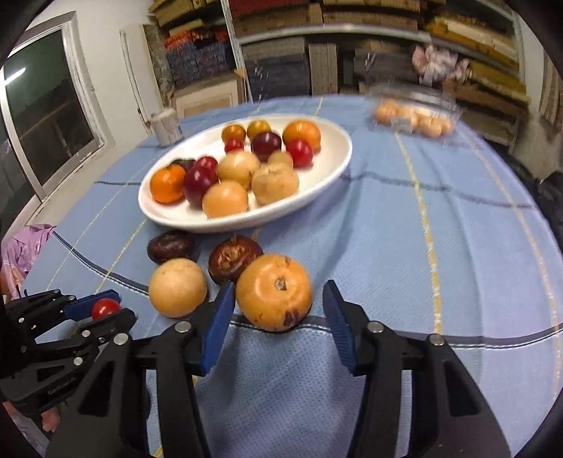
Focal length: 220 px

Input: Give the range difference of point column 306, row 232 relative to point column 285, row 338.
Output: 60 mm farther.
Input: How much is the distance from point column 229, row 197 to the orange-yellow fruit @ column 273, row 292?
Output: approx 96 mm
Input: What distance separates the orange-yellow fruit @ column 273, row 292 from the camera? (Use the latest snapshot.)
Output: It's 113 mm away.
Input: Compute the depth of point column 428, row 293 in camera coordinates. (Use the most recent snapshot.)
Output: Roughly 122 mm.
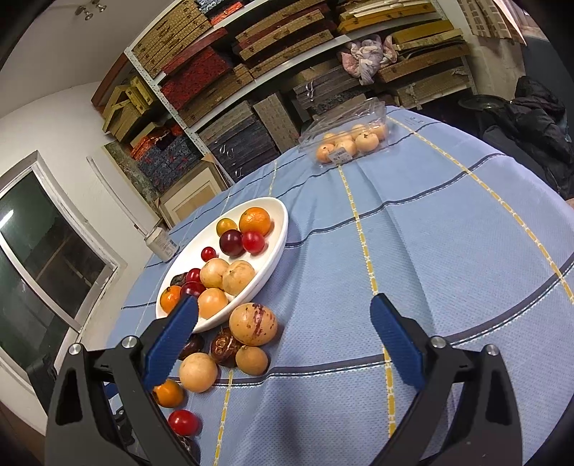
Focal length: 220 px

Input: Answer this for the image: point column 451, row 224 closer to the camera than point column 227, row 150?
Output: Yes
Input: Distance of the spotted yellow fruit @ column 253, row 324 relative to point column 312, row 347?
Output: 54 mm
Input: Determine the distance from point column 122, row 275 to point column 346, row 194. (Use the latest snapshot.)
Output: approx 1545 mm
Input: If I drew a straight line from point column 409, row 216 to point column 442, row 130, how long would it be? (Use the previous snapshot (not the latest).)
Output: approx 252 mm
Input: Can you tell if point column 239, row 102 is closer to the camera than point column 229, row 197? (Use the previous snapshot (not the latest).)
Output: No
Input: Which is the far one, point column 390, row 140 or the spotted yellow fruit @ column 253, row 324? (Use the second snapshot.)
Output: Point column 390, row 140, by depth.
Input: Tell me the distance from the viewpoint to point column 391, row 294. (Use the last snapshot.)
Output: That's 162 mm.
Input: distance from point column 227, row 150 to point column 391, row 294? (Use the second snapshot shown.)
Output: About 1437 mm.
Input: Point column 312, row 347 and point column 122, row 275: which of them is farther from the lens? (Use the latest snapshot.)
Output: Point column 122, row 275 lies farther out.
